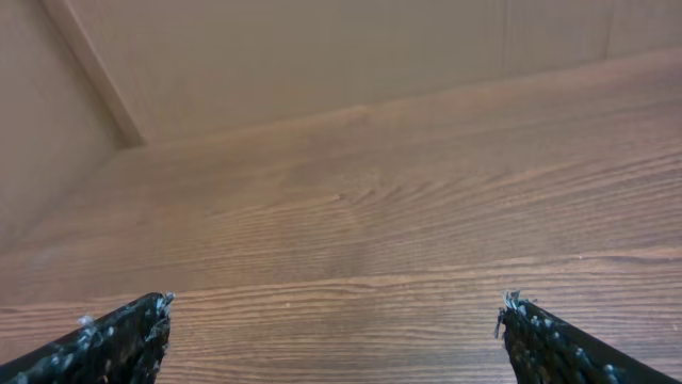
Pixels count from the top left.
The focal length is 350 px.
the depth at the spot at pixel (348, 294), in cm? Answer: Approximately 28.1 centimeters.
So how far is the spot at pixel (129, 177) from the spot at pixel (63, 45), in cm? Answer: Roughly 26.2 centimeters in a straight line.
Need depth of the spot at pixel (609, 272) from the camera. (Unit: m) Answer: Around 0.244 meters.
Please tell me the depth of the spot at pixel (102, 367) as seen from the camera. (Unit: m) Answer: About 0.070 meters.
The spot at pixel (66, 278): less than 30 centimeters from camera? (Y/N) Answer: N
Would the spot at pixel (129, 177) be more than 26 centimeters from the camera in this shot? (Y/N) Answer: Y
